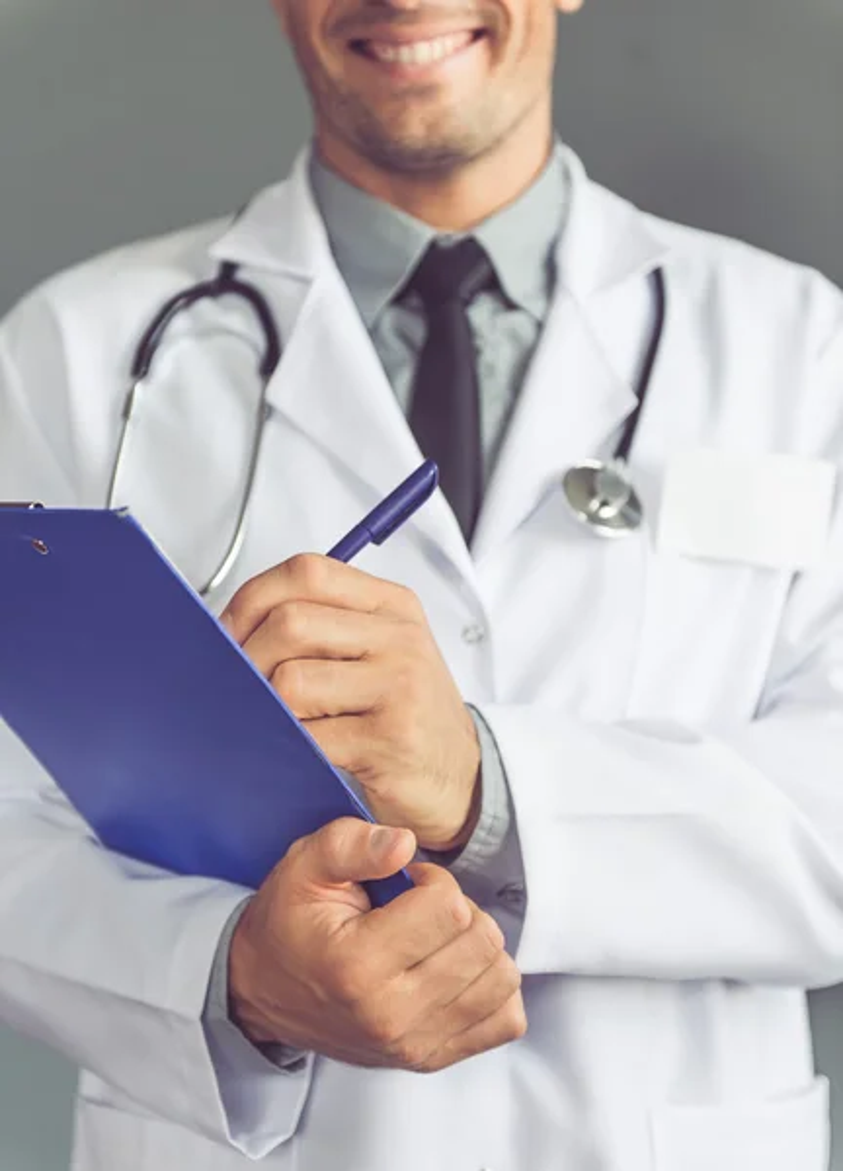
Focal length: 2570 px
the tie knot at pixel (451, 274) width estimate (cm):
4.7
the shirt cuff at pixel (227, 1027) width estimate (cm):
6.8
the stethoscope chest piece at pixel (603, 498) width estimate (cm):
4.8
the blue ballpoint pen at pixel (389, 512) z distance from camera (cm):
118.8
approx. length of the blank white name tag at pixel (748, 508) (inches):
3.6
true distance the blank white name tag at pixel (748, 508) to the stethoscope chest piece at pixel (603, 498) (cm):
8.2
